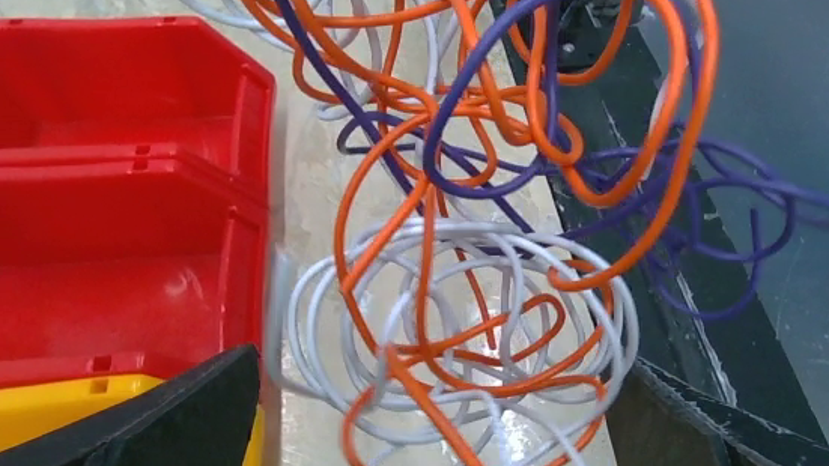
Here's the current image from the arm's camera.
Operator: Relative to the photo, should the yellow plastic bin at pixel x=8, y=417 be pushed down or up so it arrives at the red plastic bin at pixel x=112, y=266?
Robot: up
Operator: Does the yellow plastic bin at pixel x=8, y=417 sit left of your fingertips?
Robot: yes
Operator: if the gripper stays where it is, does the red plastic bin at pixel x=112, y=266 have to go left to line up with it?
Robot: no
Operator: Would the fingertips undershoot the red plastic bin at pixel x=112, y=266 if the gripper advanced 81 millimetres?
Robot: yes
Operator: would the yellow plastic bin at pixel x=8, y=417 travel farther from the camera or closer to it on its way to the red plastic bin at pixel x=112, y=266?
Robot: farther
